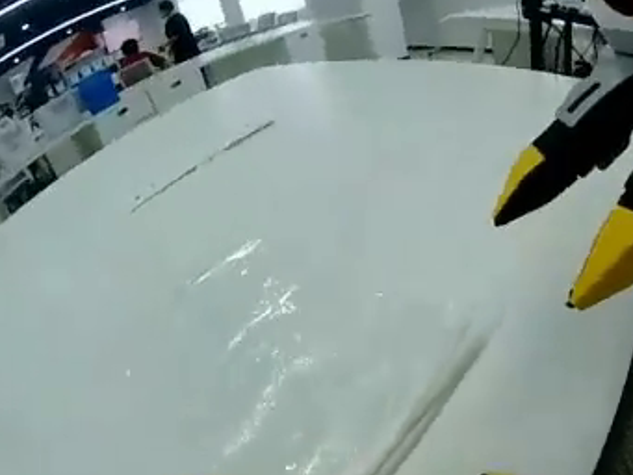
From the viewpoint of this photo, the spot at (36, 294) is 43 centimetres away.
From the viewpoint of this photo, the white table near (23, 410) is 26 centimetres away.
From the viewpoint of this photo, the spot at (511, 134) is 46 centimetres away.
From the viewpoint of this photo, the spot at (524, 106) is 54 centimetres away.
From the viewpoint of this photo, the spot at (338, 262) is 32 centimetres away.
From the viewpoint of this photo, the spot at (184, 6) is 490 centimetres away.
